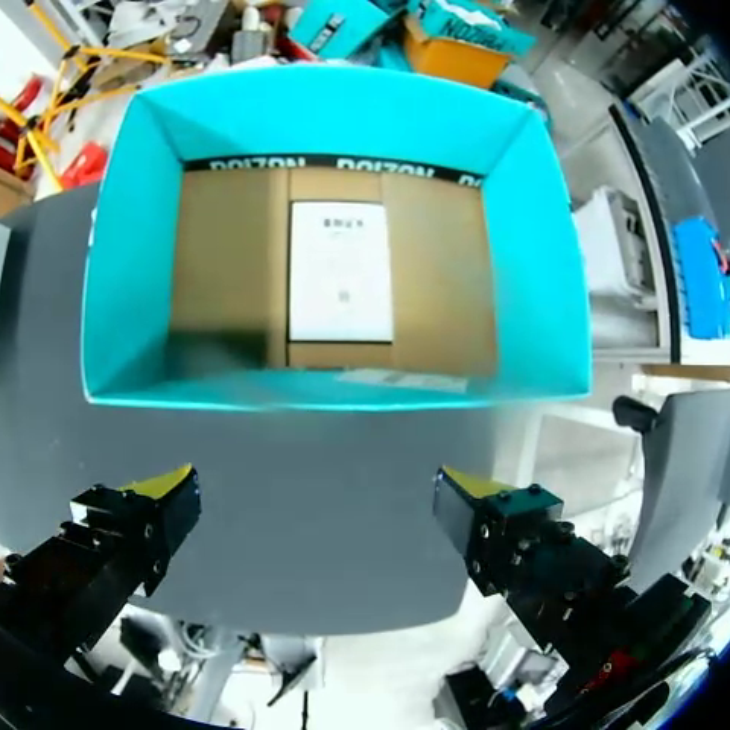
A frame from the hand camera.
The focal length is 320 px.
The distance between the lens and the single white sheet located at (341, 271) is 0.35 m.
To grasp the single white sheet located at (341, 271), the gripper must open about 0.11 m.
